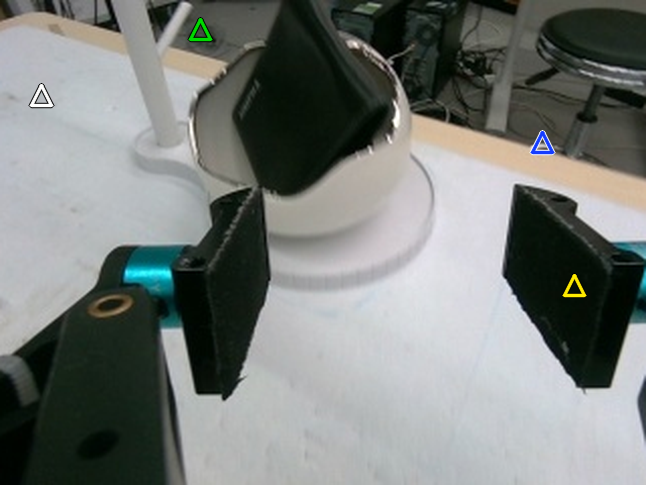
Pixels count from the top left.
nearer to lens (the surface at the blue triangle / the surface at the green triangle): the surface at the blue triangle
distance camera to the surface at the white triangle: 45.9 cm
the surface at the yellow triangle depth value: 8.0 cm
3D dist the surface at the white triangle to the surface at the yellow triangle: 52.7 cm
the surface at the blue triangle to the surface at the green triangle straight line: 171.3 cm
